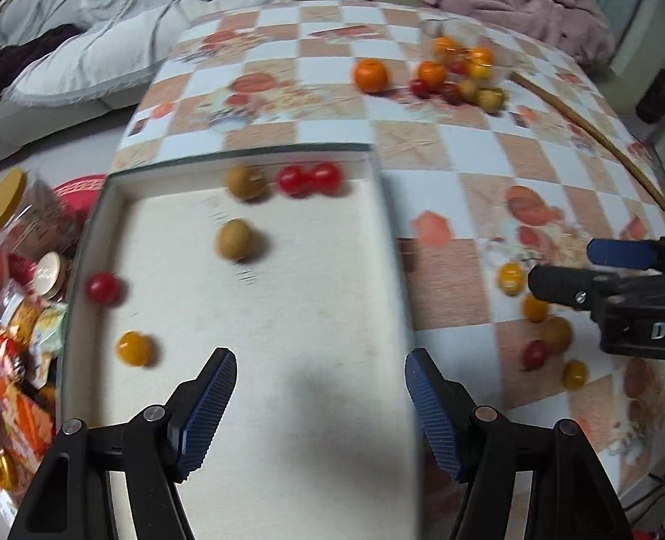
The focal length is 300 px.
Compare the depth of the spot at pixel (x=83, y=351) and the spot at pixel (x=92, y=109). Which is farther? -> the spot at pixel (x=92, y=109)
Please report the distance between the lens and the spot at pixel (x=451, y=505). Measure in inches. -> 5.5 inches
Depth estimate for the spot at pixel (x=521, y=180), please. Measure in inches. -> 9.3 inches
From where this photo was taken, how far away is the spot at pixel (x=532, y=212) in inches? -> 8.8 inches
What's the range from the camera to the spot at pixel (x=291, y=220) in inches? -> 8.1 inches
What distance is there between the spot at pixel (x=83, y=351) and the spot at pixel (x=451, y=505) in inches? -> 10.3 inches
